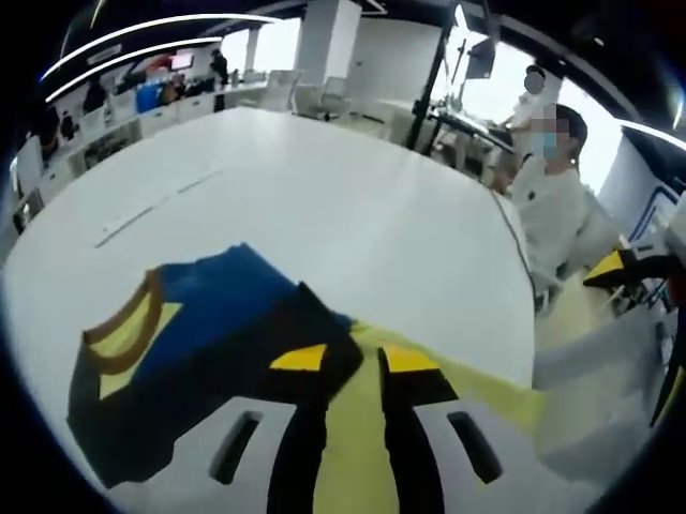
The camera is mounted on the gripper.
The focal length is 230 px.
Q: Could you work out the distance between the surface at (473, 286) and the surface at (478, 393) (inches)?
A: 5.5
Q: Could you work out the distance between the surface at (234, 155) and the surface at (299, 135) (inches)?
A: 8.3
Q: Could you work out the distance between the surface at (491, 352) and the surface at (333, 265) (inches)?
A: 7.8
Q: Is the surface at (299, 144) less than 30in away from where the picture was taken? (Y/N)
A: Y.
